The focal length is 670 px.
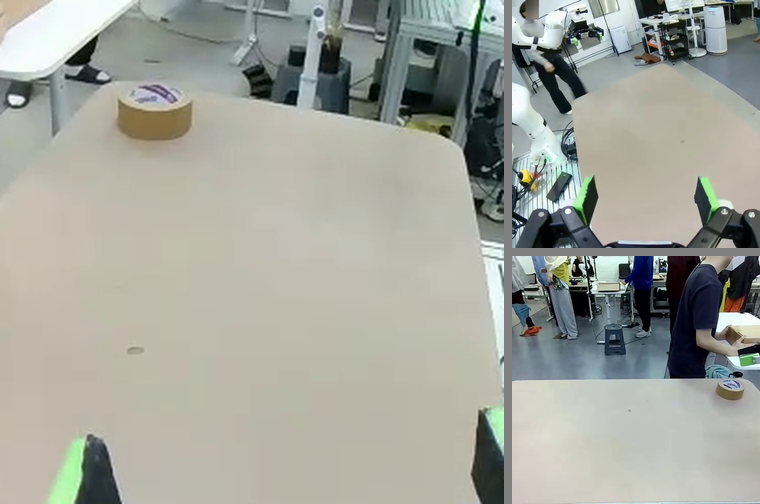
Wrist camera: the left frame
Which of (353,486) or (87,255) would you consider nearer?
(353,486)

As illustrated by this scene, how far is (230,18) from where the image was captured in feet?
14.08

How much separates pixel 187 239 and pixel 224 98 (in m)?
0.38

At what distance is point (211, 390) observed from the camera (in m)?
0.58

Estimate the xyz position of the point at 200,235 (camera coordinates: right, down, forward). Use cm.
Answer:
(-5.9, -1.9, 76.3)

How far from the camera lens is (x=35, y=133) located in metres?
2.68

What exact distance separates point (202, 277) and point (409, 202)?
0.32 m

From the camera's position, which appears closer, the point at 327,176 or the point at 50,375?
the point at 50,375

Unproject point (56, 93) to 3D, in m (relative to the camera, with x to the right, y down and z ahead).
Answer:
(-0.438, -0.355, 1.427)

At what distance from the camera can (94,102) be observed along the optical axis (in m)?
1.01

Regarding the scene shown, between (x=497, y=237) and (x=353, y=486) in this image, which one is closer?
(x=353, y=486)

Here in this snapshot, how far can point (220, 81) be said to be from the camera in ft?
11.25

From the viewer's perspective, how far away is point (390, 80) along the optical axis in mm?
2415

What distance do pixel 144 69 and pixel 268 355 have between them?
311.5 centimetres

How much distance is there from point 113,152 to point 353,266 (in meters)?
0.37

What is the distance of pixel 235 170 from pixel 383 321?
31.7 cm

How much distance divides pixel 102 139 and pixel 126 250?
257 mm

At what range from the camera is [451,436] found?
56.9 cm

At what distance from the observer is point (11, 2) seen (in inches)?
50.20

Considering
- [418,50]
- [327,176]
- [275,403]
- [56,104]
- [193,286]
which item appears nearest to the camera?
[275,403]

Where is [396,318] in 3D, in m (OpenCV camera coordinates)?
(0.151, 0.070, 0.688)

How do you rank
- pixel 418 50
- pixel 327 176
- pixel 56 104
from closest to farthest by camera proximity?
pixel 327 176
pixel 56 104
pixel 418 50

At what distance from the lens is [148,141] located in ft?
3.04
